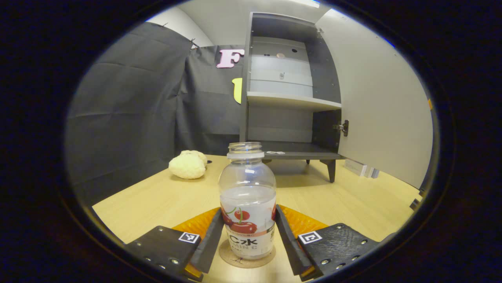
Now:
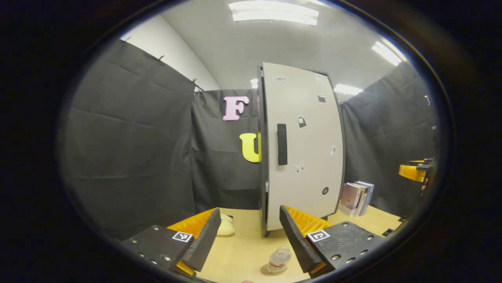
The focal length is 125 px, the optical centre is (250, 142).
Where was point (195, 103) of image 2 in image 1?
[191, 55]
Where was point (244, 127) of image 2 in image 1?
[238, 74]
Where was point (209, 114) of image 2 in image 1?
[203, 63]
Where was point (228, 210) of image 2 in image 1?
[209, 156]
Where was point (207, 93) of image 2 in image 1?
[204, 48]
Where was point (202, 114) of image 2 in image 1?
[196, 63]
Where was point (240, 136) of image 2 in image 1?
[233, 80]
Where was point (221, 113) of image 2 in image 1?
[215, 62]
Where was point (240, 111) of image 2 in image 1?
[236, 60]
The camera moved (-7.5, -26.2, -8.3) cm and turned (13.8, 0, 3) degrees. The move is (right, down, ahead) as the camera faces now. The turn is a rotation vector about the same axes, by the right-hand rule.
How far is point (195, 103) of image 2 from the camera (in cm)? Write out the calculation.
In image 1: (191, 55)
Lens distortion: too large to triangulate
Depth by eye: about 107.9 cm
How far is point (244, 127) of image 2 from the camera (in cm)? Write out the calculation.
In image 1: (238, 74)
Lens distortion: too large to triangulate
Depth by eye: about 112.3 cm
